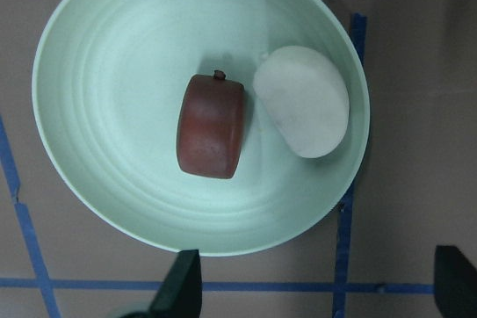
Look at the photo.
Q1. I need to point straight at the white bun located at x=304, y=102. How much left/right, how much up/down?
A1. Left 0.1 in and up 2.3 in

Q2. What's the left-right separation from the fingertips to the brown bun located at x=211, y=126?
A2. Left 2.1 in

Q3. Say the depth of the brown bun located at x=211, y=126.
A3. Roughly 8.9 in

Q4. Determine the vertical component, in the gripper camera image, of the brown bun located at x=211, y=126's offset from the gripper's pointing line.
A4. Up 1.7 in

Q5. tcp to the white bun located at x=304, y=102 along the approach axis, how far
A5. Roughly 2.6 in

